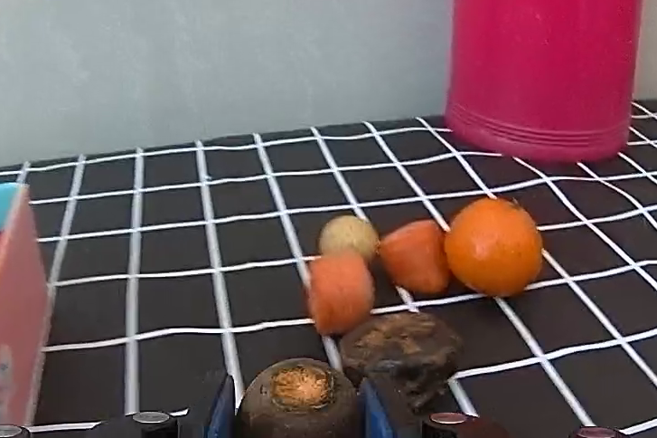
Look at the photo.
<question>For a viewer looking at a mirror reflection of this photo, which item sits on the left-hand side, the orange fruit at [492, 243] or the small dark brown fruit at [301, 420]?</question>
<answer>the orange fruit</answer>
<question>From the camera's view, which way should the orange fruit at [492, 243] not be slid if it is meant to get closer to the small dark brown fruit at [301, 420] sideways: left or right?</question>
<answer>right</answer>
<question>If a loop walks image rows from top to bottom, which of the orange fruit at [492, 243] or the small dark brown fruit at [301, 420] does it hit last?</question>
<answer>the small dark brown fruit</answer>
